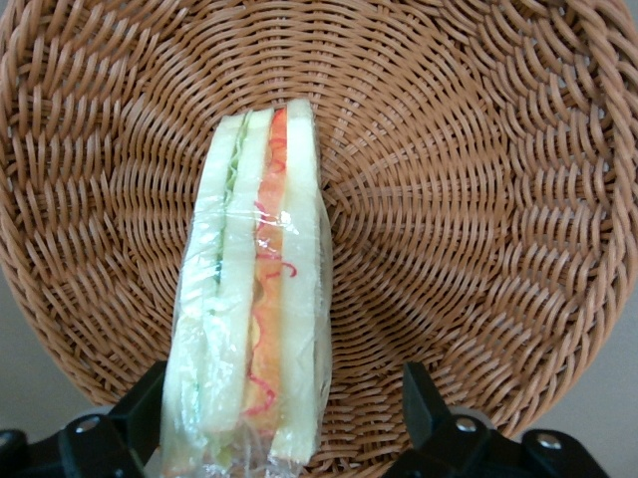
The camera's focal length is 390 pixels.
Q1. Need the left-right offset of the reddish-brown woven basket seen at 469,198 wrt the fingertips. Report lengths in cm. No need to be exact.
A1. Right: 9 centimeters

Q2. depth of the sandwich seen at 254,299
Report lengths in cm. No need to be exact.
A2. Roughly 13 centimeters

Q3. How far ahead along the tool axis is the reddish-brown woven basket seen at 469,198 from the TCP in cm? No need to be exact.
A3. Roughly 5 centimeters

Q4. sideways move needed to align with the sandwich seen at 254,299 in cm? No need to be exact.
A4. Left: 1 centimeter

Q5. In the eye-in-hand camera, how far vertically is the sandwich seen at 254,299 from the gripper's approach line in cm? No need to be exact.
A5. Up: 4 centimeters

